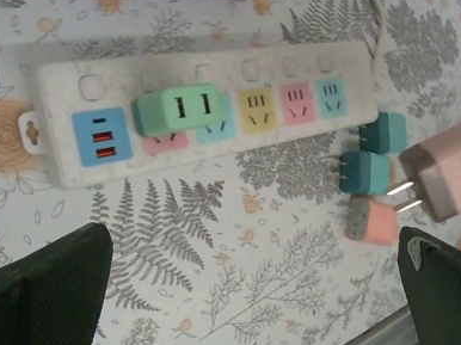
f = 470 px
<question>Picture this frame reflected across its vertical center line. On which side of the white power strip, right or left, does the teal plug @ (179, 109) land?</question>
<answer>Right.</answer>
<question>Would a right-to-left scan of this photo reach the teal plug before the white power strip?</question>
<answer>No.</answer>
